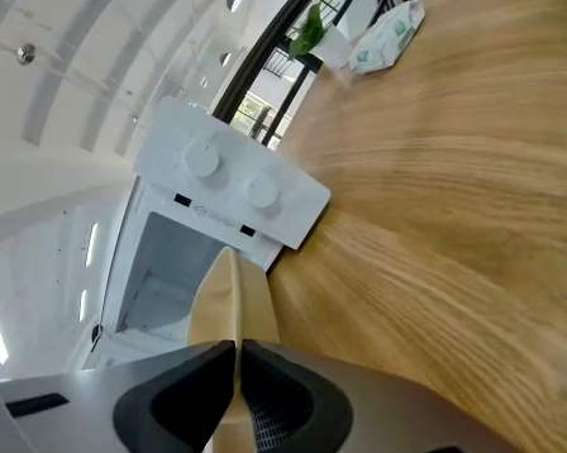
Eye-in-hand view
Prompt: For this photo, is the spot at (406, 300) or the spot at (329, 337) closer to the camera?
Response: The spot at (406, 300)

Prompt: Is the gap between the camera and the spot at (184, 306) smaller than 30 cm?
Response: No

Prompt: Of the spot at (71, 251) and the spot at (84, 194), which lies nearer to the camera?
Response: The spot at (84, 194)

